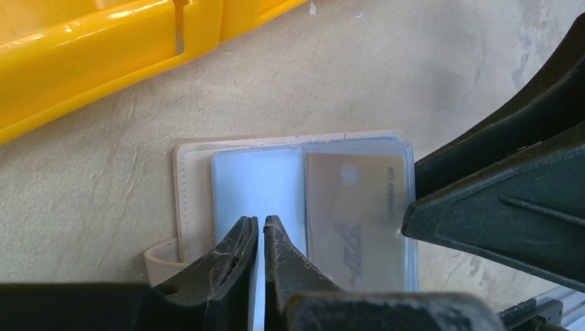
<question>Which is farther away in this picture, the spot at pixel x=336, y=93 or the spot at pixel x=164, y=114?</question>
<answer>The spot at pixel x=336, y=93.</answer>
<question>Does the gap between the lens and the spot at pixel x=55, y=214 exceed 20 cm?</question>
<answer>No.</answer>
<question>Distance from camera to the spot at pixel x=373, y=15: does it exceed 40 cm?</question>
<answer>No.</answer>
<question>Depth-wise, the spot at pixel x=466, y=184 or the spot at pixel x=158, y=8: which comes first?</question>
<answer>The spot at pixel x=158, y=8.</answer>
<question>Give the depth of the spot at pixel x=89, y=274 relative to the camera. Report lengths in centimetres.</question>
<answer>13.4 cm.</answer>
